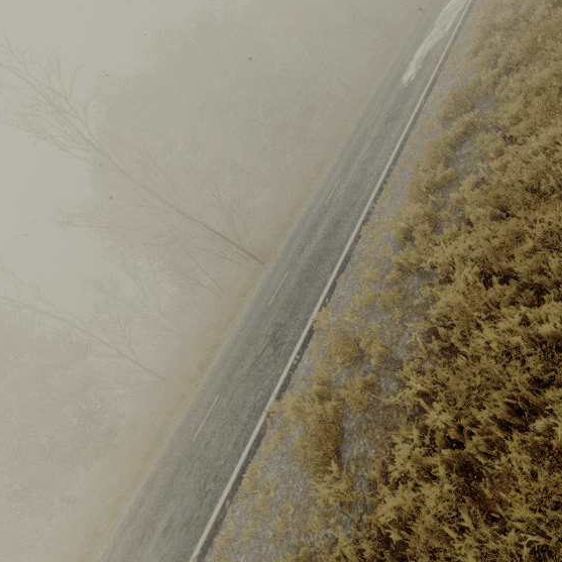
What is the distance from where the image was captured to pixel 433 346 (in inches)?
183

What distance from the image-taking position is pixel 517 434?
126 inches

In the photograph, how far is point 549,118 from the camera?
4.86 meters

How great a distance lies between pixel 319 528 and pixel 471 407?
270cm

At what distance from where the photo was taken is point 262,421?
7.36 m

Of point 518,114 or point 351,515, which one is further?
point 518,114

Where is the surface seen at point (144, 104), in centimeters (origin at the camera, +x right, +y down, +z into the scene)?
(-1188, -1548, 2841)

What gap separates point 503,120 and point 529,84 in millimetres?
661

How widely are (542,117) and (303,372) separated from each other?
6.45m

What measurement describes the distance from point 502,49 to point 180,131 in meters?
28.2

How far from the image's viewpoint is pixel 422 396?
447cm

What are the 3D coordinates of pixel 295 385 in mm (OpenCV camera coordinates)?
(330, 2370, 7321)

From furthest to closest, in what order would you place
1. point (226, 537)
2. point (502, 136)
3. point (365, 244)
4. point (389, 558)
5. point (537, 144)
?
point (365, 244), point (502, 136), point (226, 537), point (537, 144), point (389, 558)

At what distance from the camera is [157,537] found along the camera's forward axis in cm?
818

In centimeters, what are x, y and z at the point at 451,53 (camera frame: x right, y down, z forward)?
(638, -849, 1189)

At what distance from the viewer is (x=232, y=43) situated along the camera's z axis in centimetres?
3186

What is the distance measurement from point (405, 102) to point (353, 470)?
13.3m

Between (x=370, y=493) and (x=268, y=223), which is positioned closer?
(x=370, y=493)

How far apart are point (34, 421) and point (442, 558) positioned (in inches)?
982

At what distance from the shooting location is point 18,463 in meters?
17.7

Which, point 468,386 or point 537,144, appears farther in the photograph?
point 537,144

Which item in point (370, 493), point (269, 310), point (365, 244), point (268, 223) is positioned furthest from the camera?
point (268, 223)

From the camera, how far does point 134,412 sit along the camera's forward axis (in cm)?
2551
